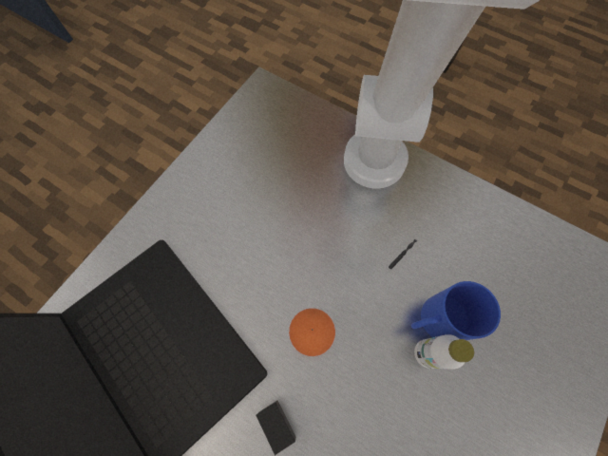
distance camera the spot at (28, 349) About 52.2 cm.
distance camera the block @ (275, 427) About 54.1 cm.
distance camera the bottle @ (444, 351) About 50.1 cm.
distance camera the mug @ (462, 311) About 63.8 cm.
distance camera the spot at (237, 308) About 64.8 cm.
distance camera the laptop @ (123, 368) About 60.1 cm.
